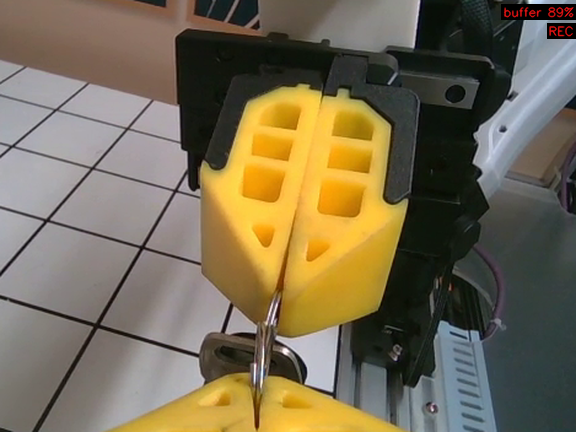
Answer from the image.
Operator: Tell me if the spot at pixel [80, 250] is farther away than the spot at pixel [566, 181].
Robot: No
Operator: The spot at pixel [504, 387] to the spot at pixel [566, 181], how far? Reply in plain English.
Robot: My estimate is 38.0 cm.
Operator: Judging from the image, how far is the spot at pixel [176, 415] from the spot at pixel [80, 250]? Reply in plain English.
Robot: It comes to 40.7 cm.
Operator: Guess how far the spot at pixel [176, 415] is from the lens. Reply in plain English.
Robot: Approximately 7.3 cm.
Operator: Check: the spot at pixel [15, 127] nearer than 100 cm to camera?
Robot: Yes
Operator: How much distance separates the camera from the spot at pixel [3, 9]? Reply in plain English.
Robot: The camera is 71.0 cm from the spot at pixel [3, 9].
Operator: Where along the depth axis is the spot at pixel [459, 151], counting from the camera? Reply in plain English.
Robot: Somewhere near 16.6 cm.
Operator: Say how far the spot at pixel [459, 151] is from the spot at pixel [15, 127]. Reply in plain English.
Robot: roughly 56.8 cm
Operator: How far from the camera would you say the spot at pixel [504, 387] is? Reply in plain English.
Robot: I'd estimate 43.2 cm.
